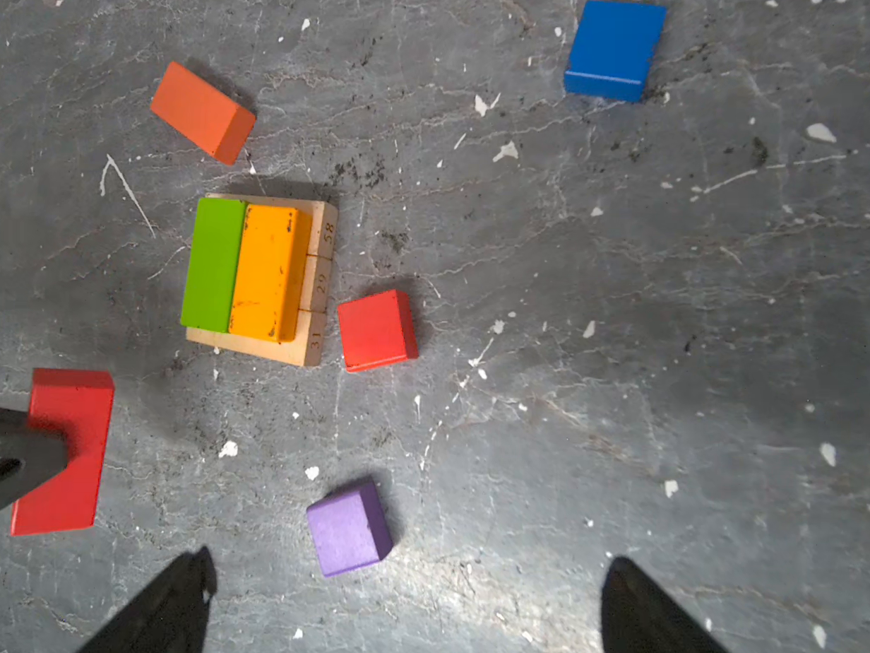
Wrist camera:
If the goal is to move the gripper toward the blue block at (620, 27), is the correct sideways direction left or right?
A. right
B. left
A
is the green bar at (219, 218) right of the gripper?
A. No
B. Yes
A
Would a straight approach by the gripper come within 2.6 cm of the red cube at (375, 318)?
A. Yes
B. No
A
